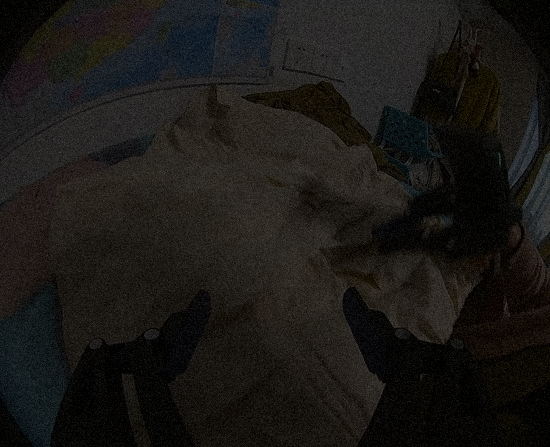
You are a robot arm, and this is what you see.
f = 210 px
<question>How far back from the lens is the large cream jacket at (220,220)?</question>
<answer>About 0.207 metres from the camera.</answer>
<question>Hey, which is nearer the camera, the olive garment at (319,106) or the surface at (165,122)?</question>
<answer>It's the surface at (165,122).</answer>
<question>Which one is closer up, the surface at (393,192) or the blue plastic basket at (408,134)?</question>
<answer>Should be the surface at (393,192).</answer>
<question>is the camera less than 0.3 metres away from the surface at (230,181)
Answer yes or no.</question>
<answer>yes</answer>
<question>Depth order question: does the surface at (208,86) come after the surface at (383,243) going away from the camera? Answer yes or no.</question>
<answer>yes</answer>
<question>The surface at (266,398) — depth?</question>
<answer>Around 0.115 metres.</answer>
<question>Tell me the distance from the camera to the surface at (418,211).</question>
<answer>Estimated at 0.183 metres.</answer>
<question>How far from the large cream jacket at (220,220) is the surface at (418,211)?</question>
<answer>Approximately 0.206 metres.</answer>
